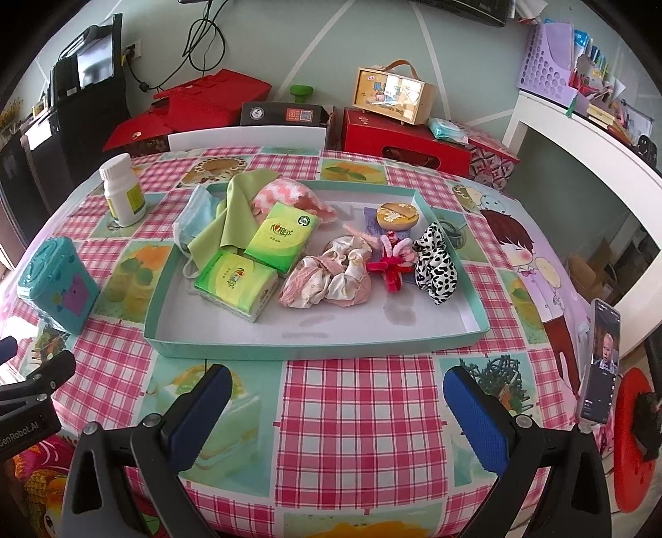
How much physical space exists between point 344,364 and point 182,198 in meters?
0.34

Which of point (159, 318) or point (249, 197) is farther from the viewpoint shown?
point (249, 197)

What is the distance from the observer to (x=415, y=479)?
13.6 centimetres

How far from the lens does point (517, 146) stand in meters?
0.57

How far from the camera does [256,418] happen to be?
158 millimetres

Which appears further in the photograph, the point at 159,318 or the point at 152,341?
the point at 159,318

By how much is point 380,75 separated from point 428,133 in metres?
0.21

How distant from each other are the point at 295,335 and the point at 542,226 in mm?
1290

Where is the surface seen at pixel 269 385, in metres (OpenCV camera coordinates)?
(-0.049, 0.070, 0.176)

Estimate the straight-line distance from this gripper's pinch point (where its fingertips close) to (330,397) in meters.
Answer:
0.06

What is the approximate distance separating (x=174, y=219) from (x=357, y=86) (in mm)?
606

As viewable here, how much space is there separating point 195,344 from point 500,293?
1.042 ft

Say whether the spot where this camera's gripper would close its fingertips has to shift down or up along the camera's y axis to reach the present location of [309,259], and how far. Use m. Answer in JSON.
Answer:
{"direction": "up", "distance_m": 0.065}

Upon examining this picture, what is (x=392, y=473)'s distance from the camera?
0.457 ft

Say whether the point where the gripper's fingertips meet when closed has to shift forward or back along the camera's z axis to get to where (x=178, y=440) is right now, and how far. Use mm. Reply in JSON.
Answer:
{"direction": "back", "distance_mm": 72}

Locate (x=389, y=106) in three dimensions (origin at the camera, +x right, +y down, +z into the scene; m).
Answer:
(0.143, -0.493, 0.533)

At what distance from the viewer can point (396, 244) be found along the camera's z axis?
226 millimetres

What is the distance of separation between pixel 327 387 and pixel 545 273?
356 mm

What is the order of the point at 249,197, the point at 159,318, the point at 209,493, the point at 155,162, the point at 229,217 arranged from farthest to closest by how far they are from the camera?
the point at 155,162 > the point at 249,197 > the point at 229,217 > the point at 159,318 > the point at 209,493

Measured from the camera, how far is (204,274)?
20.0 cm

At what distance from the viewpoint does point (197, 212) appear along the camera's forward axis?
24.0 centimetres

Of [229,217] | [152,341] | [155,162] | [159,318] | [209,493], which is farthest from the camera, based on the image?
[155,162]

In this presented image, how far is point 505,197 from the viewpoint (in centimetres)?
45.1

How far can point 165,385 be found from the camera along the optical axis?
0.16 m

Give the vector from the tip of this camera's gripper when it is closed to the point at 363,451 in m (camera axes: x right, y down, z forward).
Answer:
(0.018, 0.073, 0.020)

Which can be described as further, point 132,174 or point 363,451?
point 132,174

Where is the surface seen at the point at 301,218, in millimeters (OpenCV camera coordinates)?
(-31, -68, 227)
